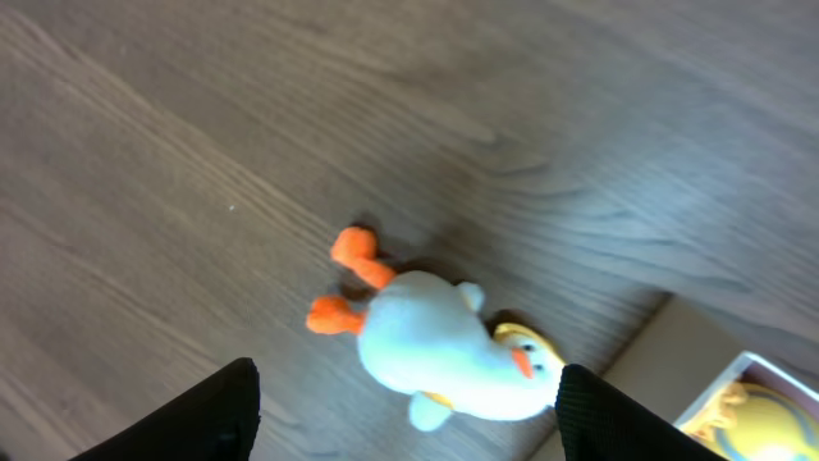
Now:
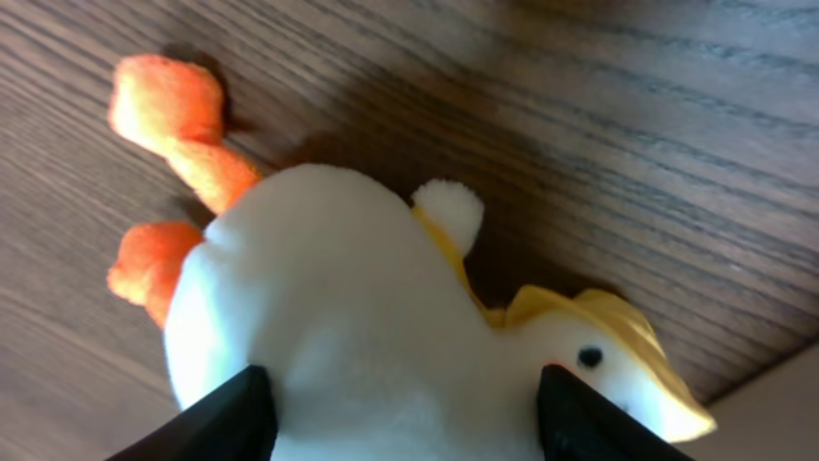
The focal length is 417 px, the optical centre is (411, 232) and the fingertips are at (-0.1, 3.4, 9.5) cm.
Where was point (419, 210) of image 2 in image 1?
[458, 290]
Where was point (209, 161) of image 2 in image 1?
[372, 268]
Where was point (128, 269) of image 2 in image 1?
[322, 313]
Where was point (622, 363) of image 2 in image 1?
[539, 349]
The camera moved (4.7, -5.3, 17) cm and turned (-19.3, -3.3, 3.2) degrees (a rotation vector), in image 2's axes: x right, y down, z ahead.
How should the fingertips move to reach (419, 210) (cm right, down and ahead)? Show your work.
Match in image 1: (458, 290)
Lens distortion: small
With the camera's turn undone = (458, 290) rotated by (19.3, 3.3, -3.2) degrees = (483, 144)
Parallax in y = 144 − 210 = -66 px
Pixels from centre = 144 − 232 = -88 px
Depth = (focal length × move down − pixels from centre × move ahead) ÷ parallax = (417 × (-5.3) − (-88) × 17) ÷ (-66) = (-2210.1 − (-1496)) ÷ (-66) = -714.1 ÷ (-66) = 10.8 cm
Right of the camera = (x − centre x) × depth ÷ focal length = (419 − 411) × 10.8 ÷ 417 = 0.2 cm
Down from the camera = (y − centre y) × depth ÷ focal length = (210 − 232) × 10.8 ÷ 417 = -0.6 cm
Offset = (right, down, depth) − fingertips = (0.2, -0.6, 10.8) − (-0.1, 3.4, 9.5) = (0.3, -4.0, 1.3) cm
Is that point where the fingertips would close? no
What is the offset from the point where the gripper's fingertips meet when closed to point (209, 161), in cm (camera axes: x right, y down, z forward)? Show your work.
Match in image 1: (372, 268)
Lens distortion: small
With the camera's turn undone = (372, 268) rotated by (19.3, 3.3, -3.2) degrees = (394, 127)
Parallax in x = 394 − 209 = 185 px
Pixels from centre = 394 − 411 = -17 px
Depth = (focal length × move right − pixels from centre × move ahead) ÷ parallax = (417 × 4.7 − (-17) × 17) ÷ 185 = (1959.9 − (-289)) ÷ 185 = 2248.9 ÷ 185 = 12.2 cm
Right of the camera = (x − centre x) × depth ÷ focal length = (209 − 411) × 12.2 ÷ 417 = -5.9 cm
Down from the camera = (y − centre y) × depth ÷ focal length = (161 − 232) × 12.2 ÷ 417 = -2.1 cm
Offset = (right, down, depth) − fingertips = (-5.9, -2.1, 12.2) − (-0.1, 3.4, 9.5) = (-5.8, -5.5, 2.7) cm
Is that point where the fingertips would close? no
